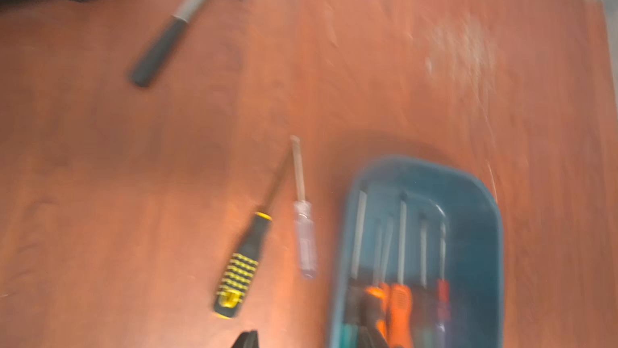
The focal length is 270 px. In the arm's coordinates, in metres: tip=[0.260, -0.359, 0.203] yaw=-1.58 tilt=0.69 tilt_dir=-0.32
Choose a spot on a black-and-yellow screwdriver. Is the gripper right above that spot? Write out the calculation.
Black-and-yellow screwdriver: pixel (244, 260)
Where the gripper would land: (266, 267)
Gap right in the image ≈ -0.022 m
Gap up in the image ≈ 0.009 m
Image right, in the arm's axes = (cos(yaw), sin(yaw)) = (cos(-1.58), sin(-1.58)) = (-0.009, -1.000)
Image up, in the arm's axes = (-sin(yaw), cos(yaw)) = (1.000, -0.009)
Move = gap right · image right + gap up · image up = -0.022 · (-0.009, -1.000) + 0.009 · (1.000, -0.009) = (0.009, 0.022) m
Target = tip + move = (0.260, -0.359) + (0.009, 0.022) = (0.269, -0.337) m
Length of the move = √(0.009² + 0.022²) = 0.024 m
Lined up (within 0.02 m)? 0.024 ≥ 0.02, so no
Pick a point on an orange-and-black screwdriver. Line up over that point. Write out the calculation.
Orange-and-black screwdriver: pixel (400, 300)
Where the gripper would land: (266, 267)
Gap right in the image ≈ 0.137 m
Gap up in the image ≈ -0.033 m
Image right, in the arm's axes = (cos(yaw), sin(yaw)) = (cos(-1.58), sin(-1.58)) = (-0.009, -1.000)
Image up, in the arm's axes = (-sin(yaw), cos(yaw)) = (1.000, -0.009)
Move = gap right · image right + gap up · image up = 0.137 · (-0.009, -1.000) + (-0.033) · (1.000, -0.009) = (-0.034, -0.137) m
Target = tip + move = (0.260, -0.359) + (-0.034, -0.137) = (0.226, -0.496) m
Length of the move = √((-0.034)² + (-0.137)²) = 0.141 m
Lined up before moving (within 0.02 m)? 0.141 ≥ 0.02, so no
